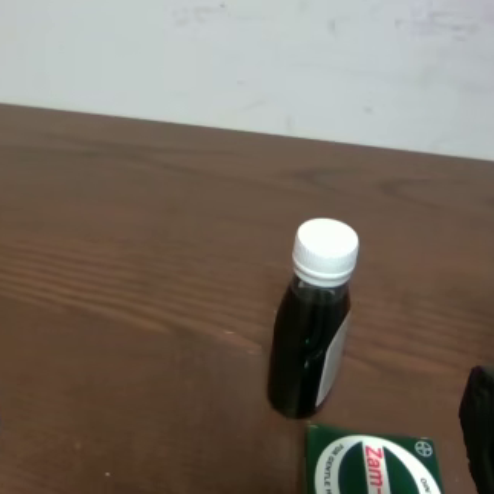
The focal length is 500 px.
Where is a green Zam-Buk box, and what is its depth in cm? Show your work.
Position in the image: (357, 464)
Edges: (306, 459), (435, 459)
Span in pixels = 435 - 306 = 129 px
Physical span: about 6.1 cm
Depth = focal length * physical span / span in pixels = 500 * 6.1 / 129 = 23.6 cm
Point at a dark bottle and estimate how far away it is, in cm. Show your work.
Position in the image: (312, 312)
Edges: (278, 311), (346, 325)
Span in pixels = sqrt((346 - 278)^2 + (325 - 311)^2) = 69 px
Physical span: about 3.4 cm
Depth = focal length * physical span / span in pixels = 500 * 3.4 / 69 = 24.6 cm
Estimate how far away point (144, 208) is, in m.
0.465
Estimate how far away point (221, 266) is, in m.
0.394
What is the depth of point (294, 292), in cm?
24.6
